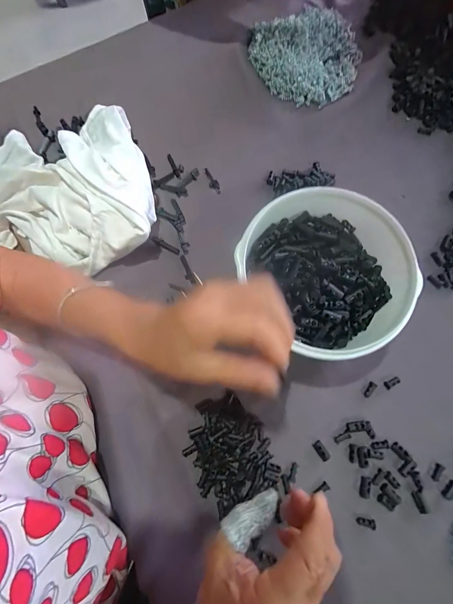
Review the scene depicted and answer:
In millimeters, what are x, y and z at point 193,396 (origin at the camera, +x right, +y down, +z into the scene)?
(-35, 101, 310)

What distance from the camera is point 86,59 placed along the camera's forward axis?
0.41 metres

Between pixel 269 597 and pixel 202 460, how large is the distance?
0.422 feet

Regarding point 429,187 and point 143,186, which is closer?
point 143,186

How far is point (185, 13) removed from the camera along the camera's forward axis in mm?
436

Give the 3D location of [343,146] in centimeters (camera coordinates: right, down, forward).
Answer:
(15.3, -20.4, 38.3)

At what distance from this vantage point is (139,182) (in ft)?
1.07

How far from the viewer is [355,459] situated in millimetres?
291

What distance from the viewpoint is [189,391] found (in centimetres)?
31.2

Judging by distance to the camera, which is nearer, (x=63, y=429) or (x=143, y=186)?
(x=63, y=429)

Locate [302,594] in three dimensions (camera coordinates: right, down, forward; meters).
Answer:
(0.048, 0.184, 0.183)

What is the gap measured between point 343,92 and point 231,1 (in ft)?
0.75

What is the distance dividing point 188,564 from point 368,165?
0.48 m

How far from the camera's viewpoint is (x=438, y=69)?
15.08 inches

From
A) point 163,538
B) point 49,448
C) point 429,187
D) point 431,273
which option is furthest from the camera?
point 429,187

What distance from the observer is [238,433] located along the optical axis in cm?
30.1

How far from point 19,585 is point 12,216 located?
33.6 centimetres

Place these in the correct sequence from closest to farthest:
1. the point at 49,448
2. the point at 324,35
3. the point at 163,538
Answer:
the point at 49,448, the point at 163,538, the point at 324,35

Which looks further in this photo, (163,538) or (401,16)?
(401,16)

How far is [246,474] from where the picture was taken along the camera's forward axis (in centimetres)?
28.6

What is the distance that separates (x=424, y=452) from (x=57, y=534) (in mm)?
332

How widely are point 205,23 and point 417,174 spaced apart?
37.8 cm

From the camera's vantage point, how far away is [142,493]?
0.29 metres
